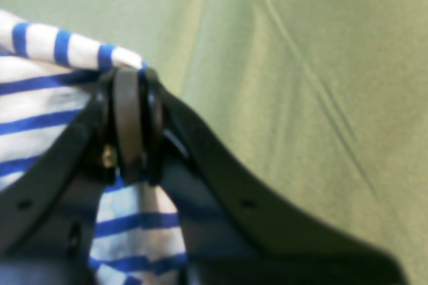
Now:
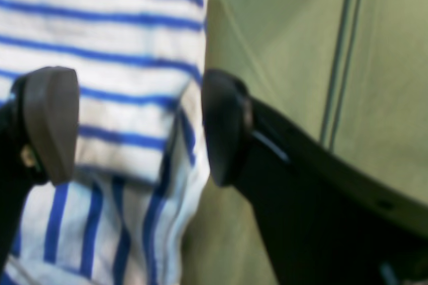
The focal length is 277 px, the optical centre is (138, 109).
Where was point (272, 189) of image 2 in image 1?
on the gripper
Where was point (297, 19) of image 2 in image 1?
[408, 122]
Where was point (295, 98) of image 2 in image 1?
[415, 225]
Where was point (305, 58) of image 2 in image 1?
[423, 173]
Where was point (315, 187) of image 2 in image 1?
on the gripper
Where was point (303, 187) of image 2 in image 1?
on the gripper
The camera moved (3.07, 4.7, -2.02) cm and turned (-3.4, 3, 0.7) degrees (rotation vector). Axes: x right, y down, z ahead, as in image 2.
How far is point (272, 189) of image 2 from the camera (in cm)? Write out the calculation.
Match in image 1: it moves with the camera, so can't triangulate
Depth by eye ≈ 7.3 cm
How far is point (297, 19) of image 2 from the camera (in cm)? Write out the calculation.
Match in image 1: (408, 122)
Lens distortion: too large to triangulate
Depth by eye ≈ 15.5 cm
